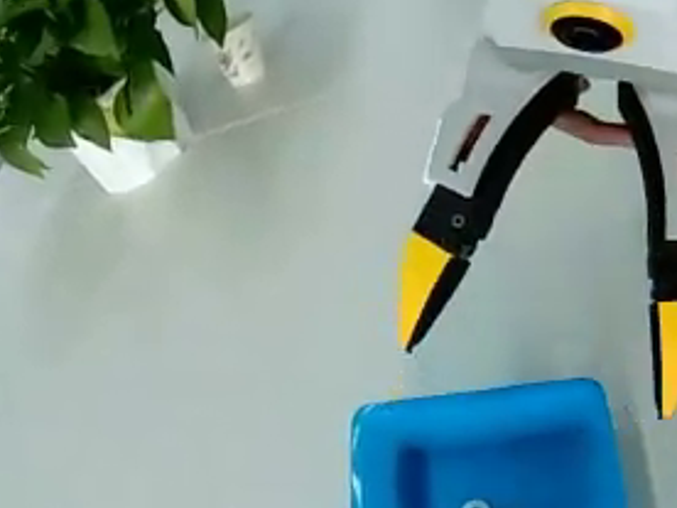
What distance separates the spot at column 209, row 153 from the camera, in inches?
22.2 in
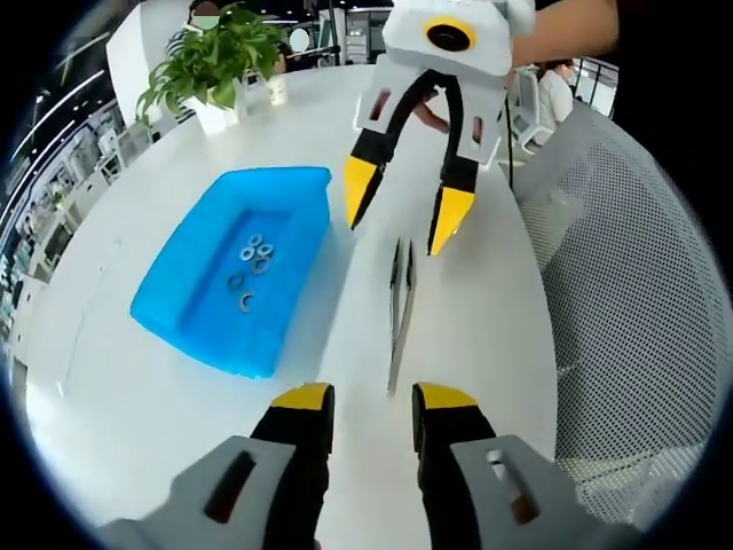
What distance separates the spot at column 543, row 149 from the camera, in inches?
8.4 in
